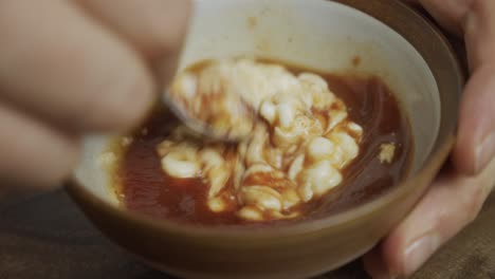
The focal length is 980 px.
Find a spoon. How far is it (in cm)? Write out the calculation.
Position in the image: (202, 124)
Endpoints: (163, 101), (241, 140)
Size in the image = √((241 − 163)² + (140 − 101)²) = 87 px
Actual size ≈ 3.0 cm
Depth = focal length × actual size ÷ size in the image = 980 × 3.0 ÷ 87 = 33.8 cm
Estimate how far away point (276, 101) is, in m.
0.340
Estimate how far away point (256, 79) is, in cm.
34.7
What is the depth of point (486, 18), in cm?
32.8
